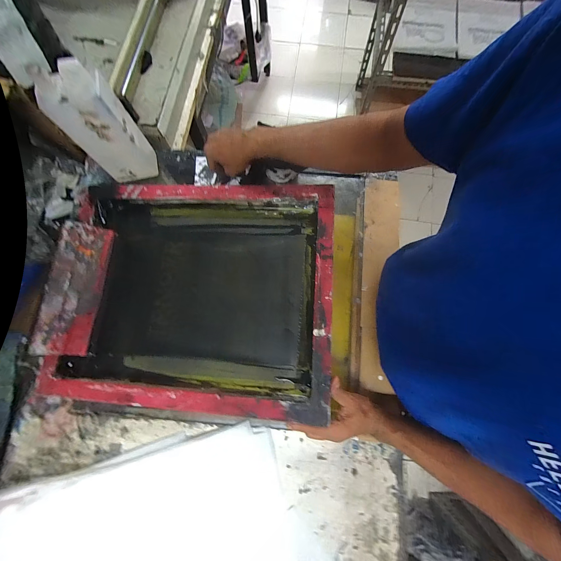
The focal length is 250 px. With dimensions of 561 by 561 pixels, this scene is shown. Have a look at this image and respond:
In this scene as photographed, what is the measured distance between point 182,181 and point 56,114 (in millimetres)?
223

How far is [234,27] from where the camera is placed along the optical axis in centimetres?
124.8

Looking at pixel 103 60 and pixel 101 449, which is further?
pixel 103 60

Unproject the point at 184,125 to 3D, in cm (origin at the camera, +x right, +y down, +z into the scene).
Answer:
(-25.5, -41.0, 65.8)

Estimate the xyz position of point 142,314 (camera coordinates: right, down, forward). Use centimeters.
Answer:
(-26.3, 6.4, 47.3)

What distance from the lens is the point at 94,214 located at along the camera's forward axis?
506 mm

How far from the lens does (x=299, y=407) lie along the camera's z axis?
384mm

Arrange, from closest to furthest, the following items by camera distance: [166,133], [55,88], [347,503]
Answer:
[55,88]
[347,503]
[166,133]

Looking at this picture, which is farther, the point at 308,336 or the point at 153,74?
the point at 153,74

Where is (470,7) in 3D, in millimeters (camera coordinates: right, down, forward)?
(824, -1180, 1073)

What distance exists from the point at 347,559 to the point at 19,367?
2.734ft

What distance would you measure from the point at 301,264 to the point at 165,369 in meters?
0.312

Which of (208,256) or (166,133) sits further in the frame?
(166,133)

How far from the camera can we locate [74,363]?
45.9 centimetres

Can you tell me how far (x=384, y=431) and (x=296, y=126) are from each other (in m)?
0.514

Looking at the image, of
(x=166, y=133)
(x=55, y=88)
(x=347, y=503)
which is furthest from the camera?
(x=166, y=133)

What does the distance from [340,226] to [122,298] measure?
0.470 m

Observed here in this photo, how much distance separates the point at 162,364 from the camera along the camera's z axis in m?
0.451

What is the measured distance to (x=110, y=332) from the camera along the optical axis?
467 mm

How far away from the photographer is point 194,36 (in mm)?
673

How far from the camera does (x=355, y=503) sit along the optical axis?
0.430 metres

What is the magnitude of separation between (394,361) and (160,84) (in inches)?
31.63

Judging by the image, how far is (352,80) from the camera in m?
1.575
